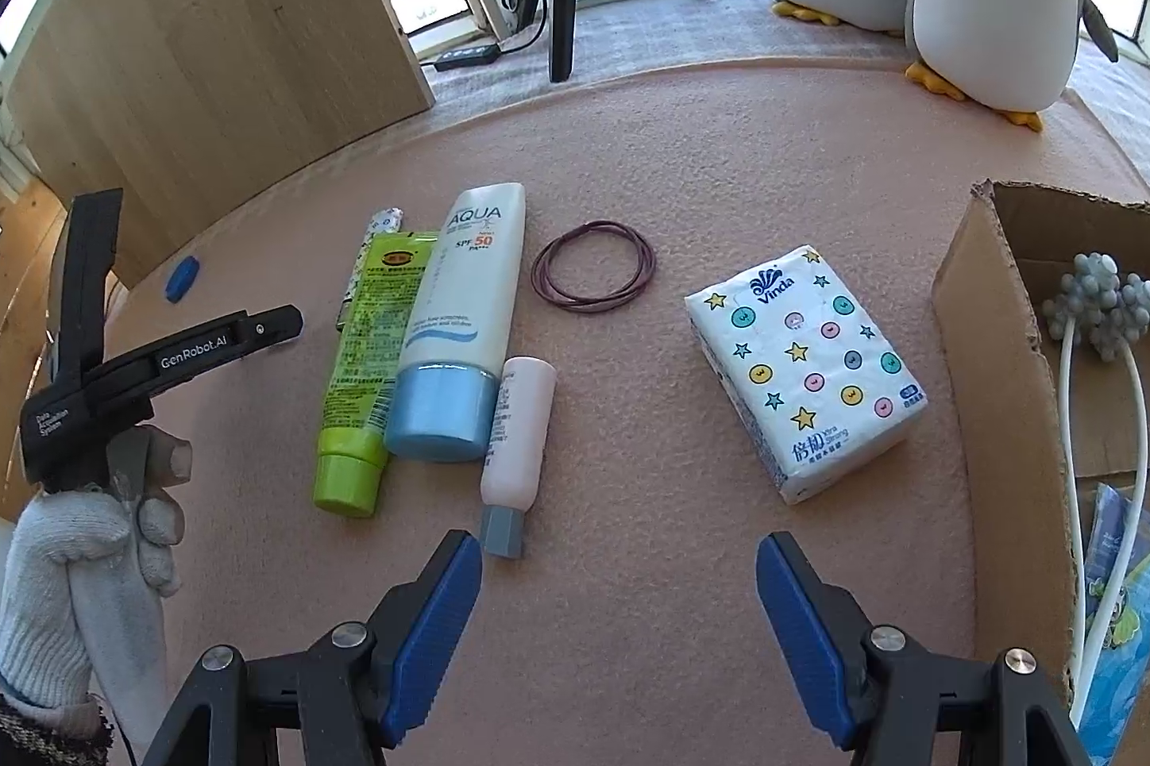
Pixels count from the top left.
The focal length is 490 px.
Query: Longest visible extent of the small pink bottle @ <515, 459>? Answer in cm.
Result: 7.1 centimeters
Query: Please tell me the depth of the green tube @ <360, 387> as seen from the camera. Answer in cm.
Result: 19.8 centimeters
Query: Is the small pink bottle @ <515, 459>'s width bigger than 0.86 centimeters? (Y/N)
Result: Y
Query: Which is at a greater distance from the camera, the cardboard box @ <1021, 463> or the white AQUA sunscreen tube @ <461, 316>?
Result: the white AQUA sunscreen tube
